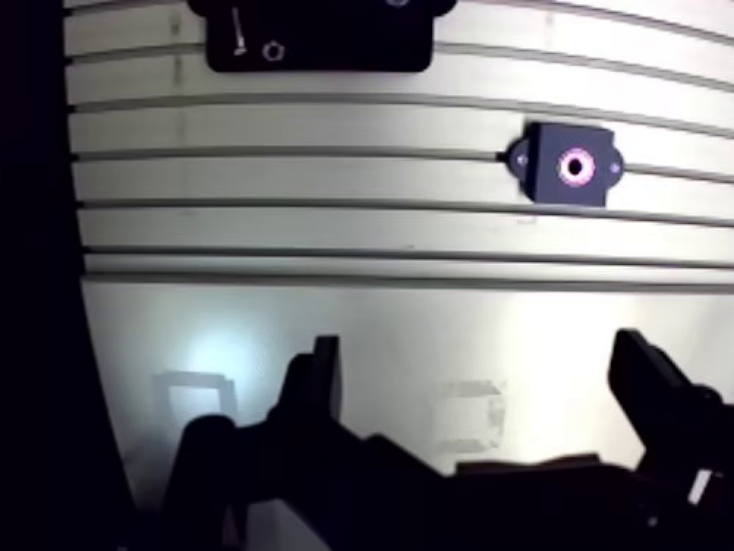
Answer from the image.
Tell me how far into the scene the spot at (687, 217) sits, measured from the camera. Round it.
54 centimetres
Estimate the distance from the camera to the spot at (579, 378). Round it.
59 centimetres
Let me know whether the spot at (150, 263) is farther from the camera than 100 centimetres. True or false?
false
